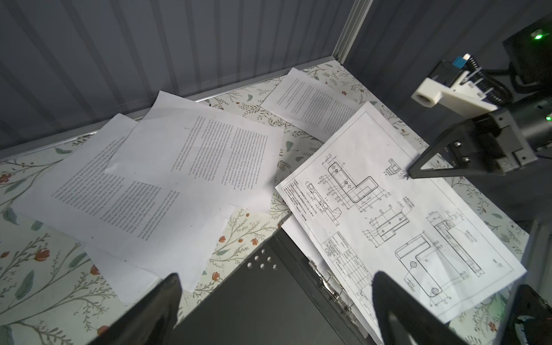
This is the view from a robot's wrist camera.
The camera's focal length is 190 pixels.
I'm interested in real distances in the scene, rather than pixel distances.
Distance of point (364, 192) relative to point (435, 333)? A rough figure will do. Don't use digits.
Twenty-six centimetres.

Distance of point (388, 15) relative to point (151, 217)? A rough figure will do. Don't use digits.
Seventy-eight centimetres.

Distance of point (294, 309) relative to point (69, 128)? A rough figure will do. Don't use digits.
Fifty-three centimetres.

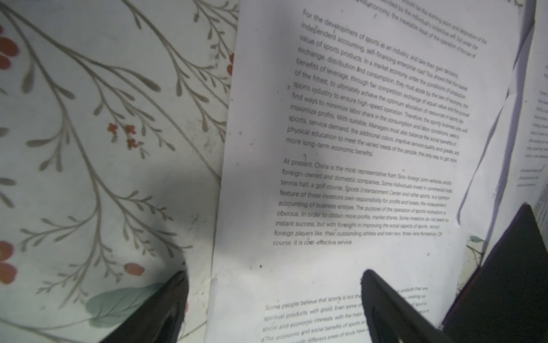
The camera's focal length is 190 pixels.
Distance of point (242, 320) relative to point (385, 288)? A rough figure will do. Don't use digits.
Eight centimetres.

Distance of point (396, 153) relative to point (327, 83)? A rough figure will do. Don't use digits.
Seven centimetres.

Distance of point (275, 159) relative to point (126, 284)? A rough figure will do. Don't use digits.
Nine centimetres.

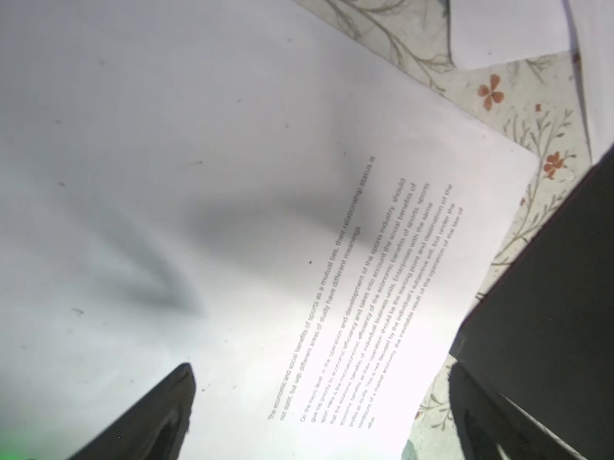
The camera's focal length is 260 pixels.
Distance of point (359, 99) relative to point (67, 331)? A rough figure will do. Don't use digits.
Fifteen centimetres.

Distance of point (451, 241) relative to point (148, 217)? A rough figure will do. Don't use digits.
Fifteen centimetres.

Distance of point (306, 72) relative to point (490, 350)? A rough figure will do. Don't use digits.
Nineteen centimetres.

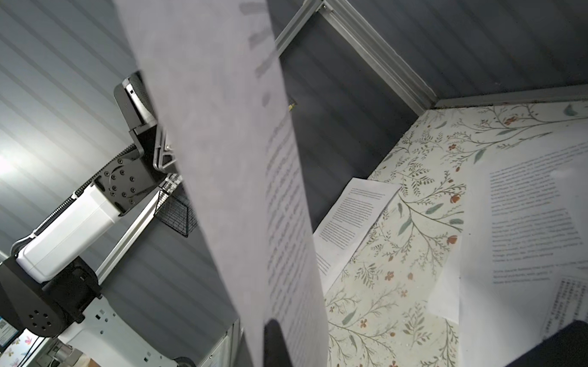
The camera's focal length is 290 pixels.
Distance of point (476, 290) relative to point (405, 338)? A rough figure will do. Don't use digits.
Ten centimetres.

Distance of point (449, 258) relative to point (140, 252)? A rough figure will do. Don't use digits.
Seventy-two centimetres.

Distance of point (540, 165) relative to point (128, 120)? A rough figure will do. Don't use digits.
Fifty-one centimetres.

